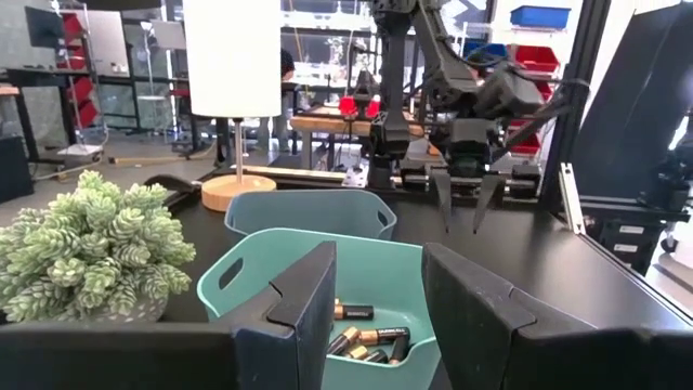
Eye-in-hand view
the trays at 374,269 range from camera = 39.0 cm.
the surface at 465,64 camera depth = 52.8 cm.
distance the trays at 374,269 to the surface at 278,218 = 24.3 cm.
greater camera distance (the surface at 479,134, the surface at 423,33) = The surface at 423,33.
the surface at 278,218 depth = 58.0 cm.
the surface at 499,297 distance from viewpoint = 6.9 cm.
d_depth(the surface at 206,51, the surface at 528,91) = 22.5 cm.
